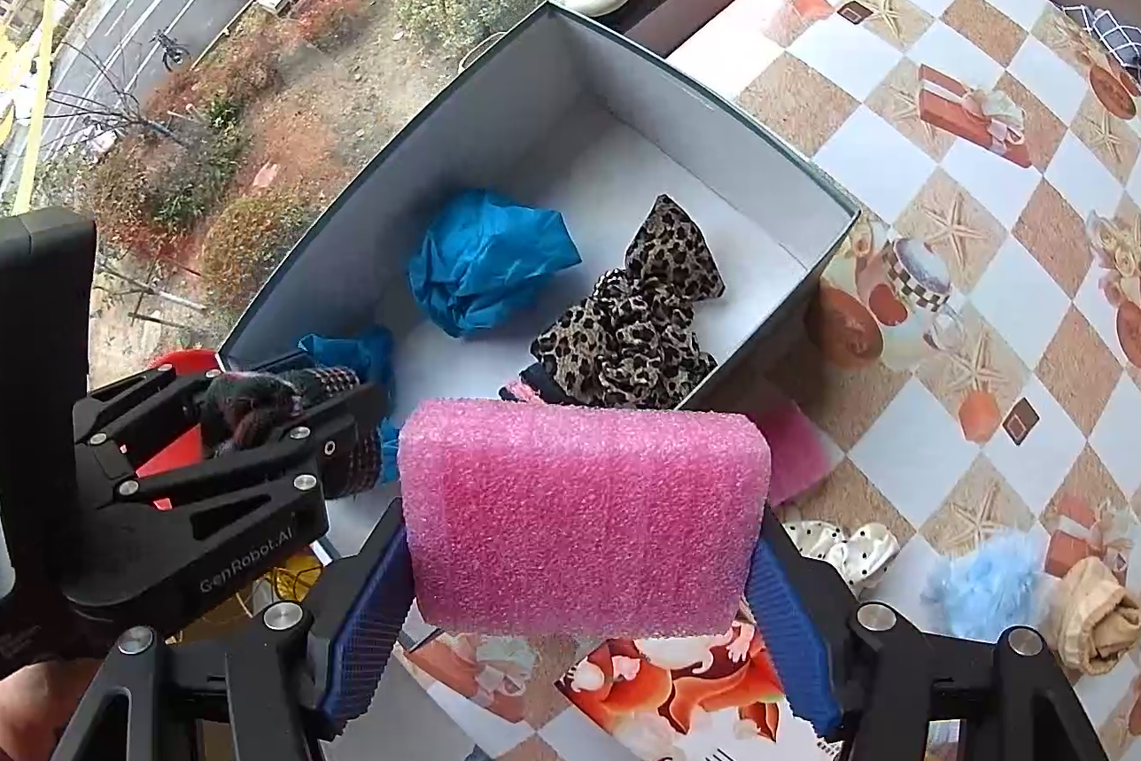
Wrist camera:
the depth move for the blue cloth @ (485, 256) to reach the foam block @ (545, 520), relative to the camera, is closer
Vertical direction in the photo, the blue cloth @ (485, 256) to the foam block @ (545, 520): down.
